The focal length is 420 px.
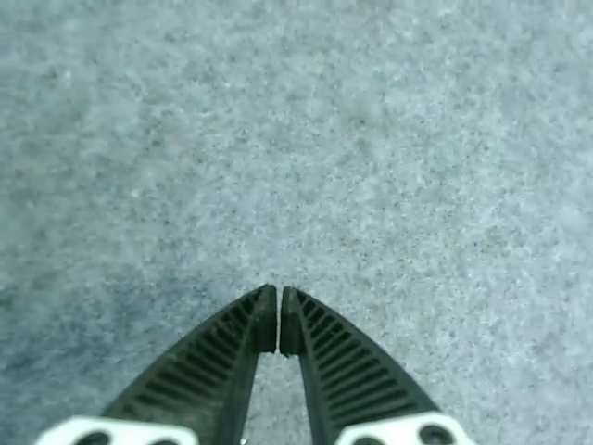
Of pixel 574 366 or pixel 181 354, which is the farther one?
pixel 574 366

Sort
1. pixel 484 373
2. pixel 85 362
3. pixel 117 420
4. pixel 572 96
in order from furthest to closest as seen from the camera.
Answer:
pixel 572 96
pixel 484 373
pixel 85 362
pixel 117 420

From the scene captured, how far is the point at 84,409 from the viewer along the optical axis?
0.142 metres

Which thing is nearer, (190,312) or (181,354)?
(181,354)

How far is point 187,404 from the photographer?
0.270ft

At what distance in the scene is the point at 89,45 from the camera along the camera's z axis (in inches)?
6.75

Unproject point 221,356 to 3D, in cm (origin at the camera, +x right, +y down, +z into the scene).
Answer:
(-2.0, 3.1, 9.6)

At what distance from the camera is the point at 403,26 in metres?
0.206

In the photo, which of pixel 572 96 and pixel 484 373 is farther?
pixel 572 96

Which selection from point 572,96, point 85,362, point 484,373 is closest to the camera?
point 85,362

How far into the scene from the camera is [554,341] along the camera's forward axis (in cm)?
19.2

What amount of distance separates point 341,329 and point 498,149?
143 mm

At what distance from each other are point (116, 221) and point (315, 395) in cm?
10.7

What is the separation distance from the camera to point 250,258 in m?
0.162

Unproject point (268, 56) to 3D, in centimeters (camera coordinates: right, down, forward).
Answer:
(-1.9, -7.3, 18.5)

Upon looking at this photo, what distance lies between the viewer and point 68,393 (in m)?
0.141

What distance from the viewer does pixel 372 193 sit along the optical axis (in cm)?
18.0

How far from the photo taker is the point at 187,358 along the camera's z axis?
0.093m

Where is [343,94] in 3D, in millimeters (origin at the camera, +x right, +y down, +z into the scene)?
(15, -58, 189)

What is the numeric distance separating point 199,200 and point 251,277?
36 millimetres

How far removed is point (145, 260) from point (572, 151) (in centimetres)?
21.3

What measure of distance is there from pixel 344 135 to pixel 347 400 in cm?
12.3

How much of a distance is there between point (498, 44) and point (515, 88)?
24mm
